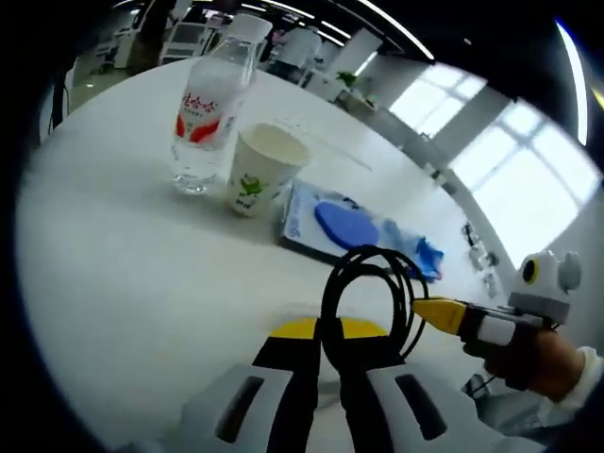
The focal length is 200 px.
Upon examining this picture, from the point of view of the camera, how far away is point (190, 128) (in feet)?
0.393

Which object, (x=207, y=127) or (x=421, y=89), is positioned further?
(x=421, y=89)

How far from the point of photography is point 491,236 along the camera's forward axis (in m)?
1.684

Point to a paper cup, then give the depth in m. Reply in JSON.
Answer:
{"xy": [261, 168], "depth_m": 0.153}

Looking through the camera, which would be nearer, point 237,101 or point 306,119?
point 237,101

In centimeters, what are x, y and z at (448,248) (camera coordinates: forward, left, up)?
(55.1, -40.9, -5.3)

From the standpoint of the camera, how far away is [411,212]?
1.676 feet

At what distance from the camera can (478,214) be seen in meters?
1.877

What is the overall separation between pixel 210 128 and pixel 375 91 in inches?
217.31

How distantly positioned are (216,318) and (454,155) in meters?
3.159

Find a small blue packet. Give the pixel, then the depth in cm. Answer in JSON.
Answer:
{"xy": [426, 253], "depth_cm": 35.9}

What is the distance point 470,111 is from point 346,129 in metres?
2.975

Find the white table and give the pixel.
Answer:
(123, 283)

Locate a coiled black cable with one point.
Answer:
[363,293]

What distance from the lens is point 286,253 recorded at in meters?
0.206

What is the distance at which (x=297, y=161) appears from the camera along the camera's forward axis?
18.1cm

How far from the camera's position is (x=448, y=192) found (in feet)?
7.503

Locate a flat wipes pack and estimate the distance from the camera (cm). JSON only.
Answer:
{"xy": [331, 225], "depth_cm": 25.6}

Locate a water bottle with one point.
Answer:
(209,104)

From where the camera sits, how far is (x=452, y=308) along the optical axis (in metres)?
0.129

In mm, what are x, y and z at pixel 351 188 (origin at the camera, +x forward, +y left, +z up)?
(378, -58, 85)

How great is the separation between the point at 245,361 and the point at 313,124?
555 mm

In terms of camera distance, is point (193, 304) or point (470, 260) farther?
point (470, 260)
